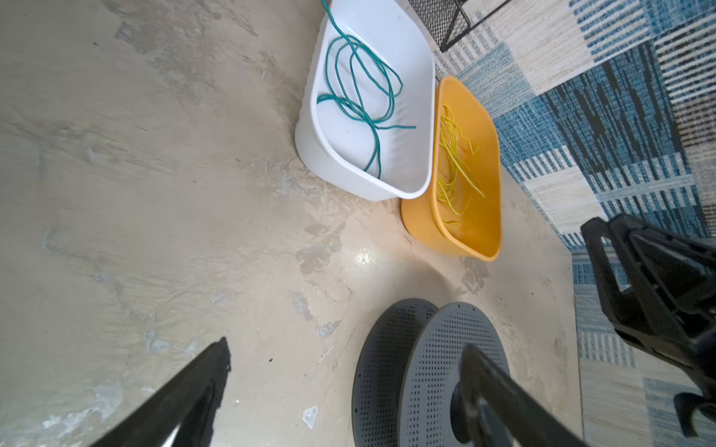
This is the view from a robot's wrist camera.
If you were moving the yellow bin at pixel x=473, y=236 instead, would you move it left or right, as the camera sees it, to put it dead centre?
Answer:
Left.
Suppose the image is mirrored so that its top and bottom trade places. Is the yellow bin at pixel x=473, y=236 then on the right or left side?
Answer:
Right.
